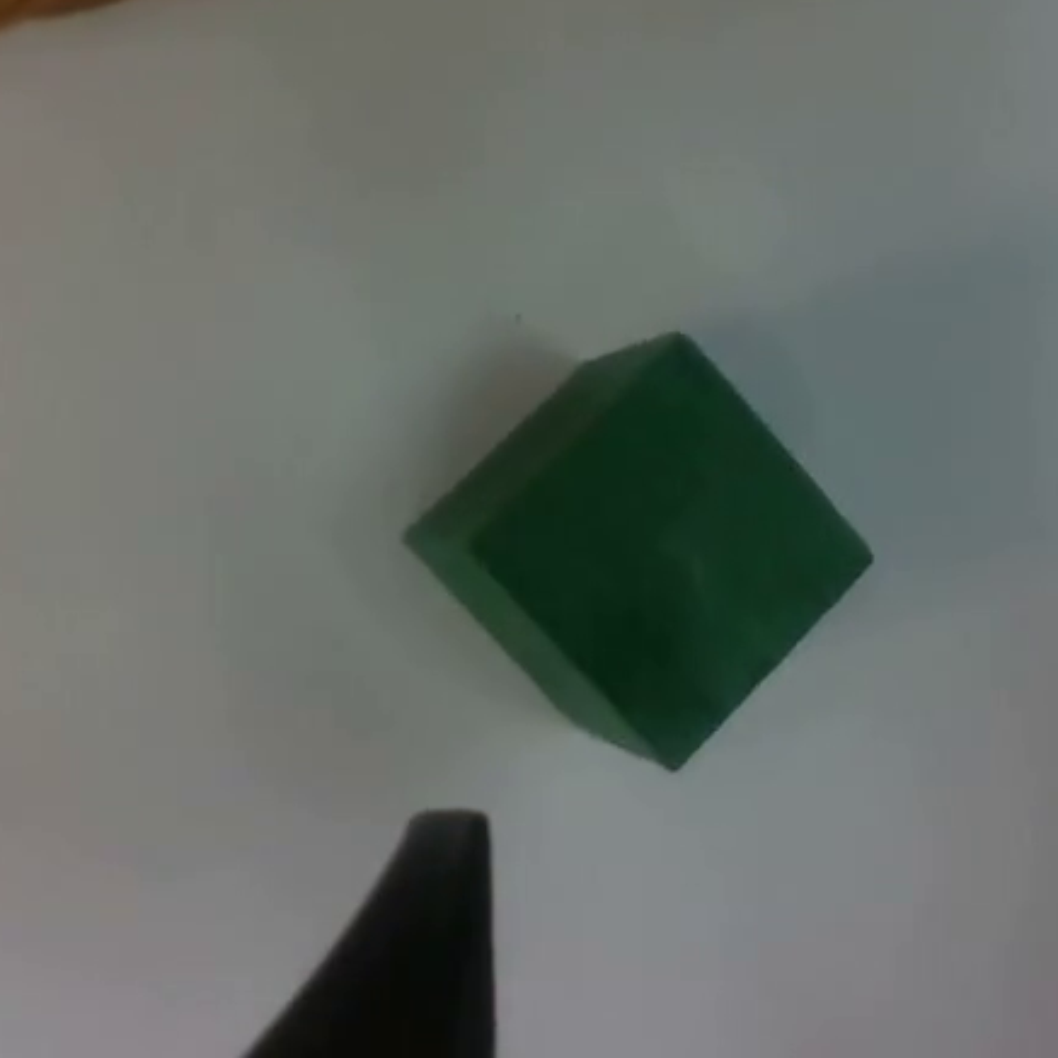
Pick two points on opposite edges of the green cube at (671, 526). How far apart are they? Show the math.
Physical span ≈ 5.7 cm
Edge pixels: (524, 667), (769, 433)
Apparent span = √((769 - 524)² + (667 - 433)²) = 339 px
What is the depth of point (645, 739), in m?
0.222
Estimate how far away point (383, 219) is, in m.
0.264
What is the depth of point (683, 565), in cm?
22.5
